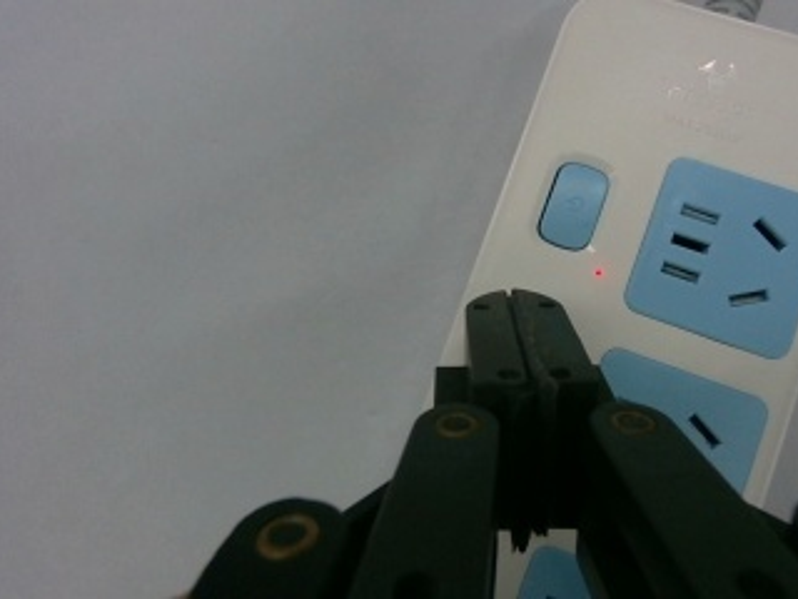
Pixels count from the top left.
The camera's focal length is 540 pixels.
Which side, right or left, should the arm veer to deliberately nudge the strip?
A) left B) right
B) right
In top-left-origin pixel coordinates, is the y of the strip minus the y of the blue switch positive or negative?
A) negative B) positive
A) negative
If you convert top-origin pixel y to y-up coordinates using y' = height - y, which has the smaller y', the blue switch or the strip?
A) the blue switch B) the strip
A) the blue switch
